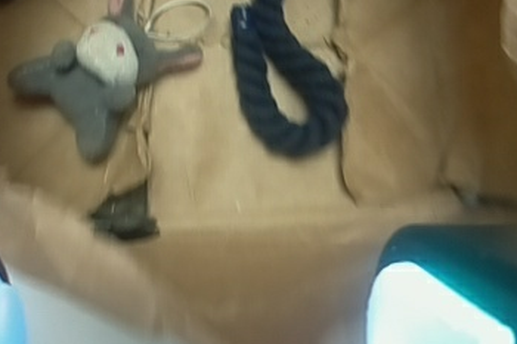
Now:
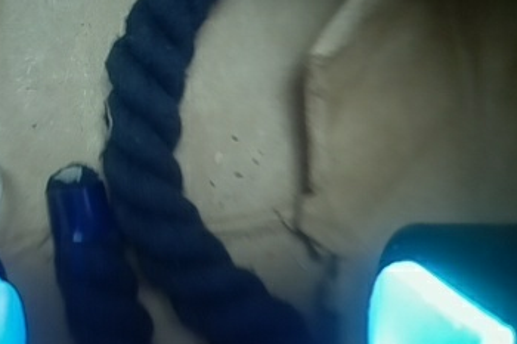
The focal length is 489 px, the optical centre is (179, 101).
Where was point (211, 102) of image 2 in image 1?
out of view
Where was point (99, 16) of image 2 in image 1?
out of view
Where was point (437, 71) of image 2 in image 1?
out of view
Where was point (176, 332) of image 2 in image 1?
[276, 78]
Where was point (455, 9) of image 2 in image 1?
out of view
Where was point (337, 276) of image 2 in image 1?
[348, 67]
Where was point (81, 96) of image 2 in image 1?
out of view
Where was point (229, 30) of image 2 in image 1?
out of view
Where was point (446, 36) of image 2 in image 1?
out of view
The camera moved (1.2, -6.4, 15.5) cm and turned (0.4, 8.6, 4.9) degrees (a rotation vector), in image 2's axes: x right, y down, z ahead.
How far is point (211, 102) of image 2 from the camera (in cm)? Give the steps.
Same point in image 1: out of view, so can't triangulate
Estimated depth ≈ 11.8 cm
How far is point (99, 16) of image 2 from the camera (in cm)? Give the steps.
Same point in image 1: out of view, so can't triangulate
Estimated depth ≈ 11.6 cm
